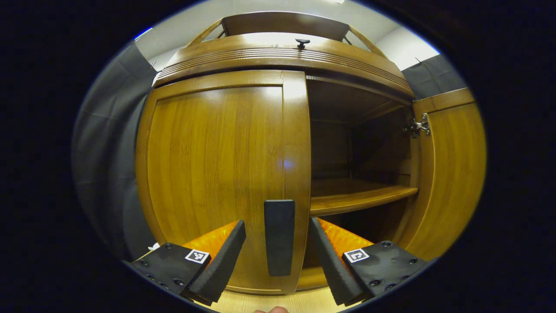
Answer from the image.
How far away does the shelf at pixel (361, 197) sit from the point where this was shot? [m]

Close to 0.211 m.

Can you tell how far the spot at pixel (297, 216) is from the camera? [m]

Approximately 0.165 m.

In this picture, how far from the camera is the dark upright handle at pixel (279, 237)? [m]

Estimated at 0.131 m.

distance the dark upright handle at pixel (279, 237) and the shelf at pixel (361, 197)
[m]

Somewhere around 0.172 m.

